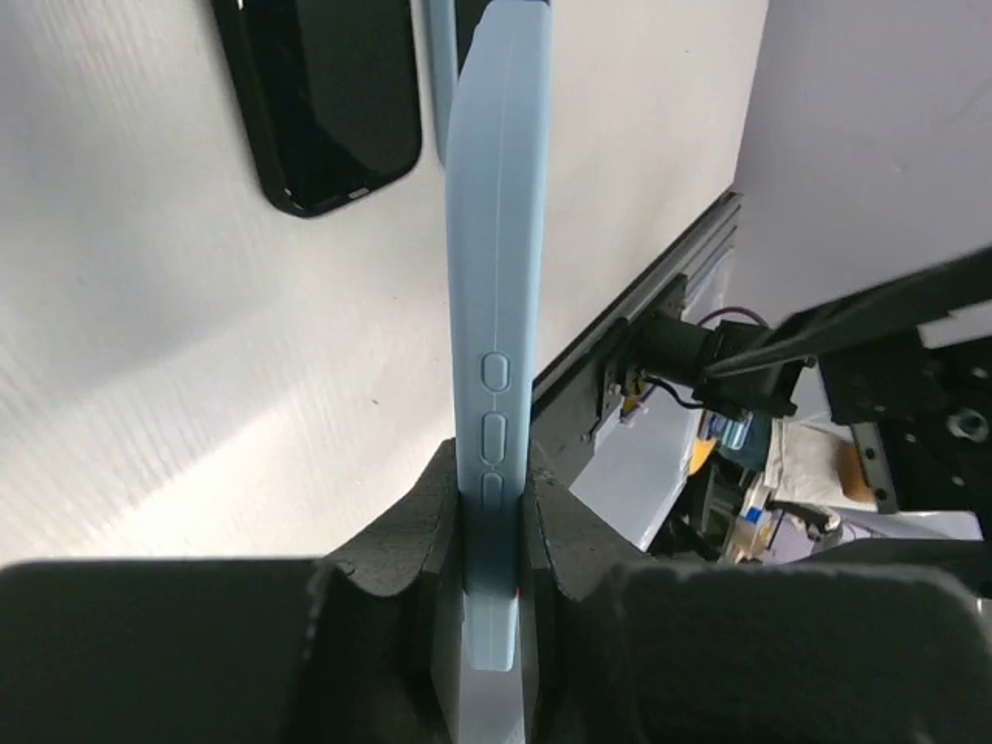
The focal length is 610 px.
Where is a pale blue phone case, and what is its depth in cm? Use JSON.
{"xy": [501, 112], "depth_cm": 7.2}
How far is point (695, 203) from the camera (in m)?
0.645
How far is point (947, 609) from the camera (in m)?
0.031
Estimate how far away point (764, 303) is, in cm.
84.4
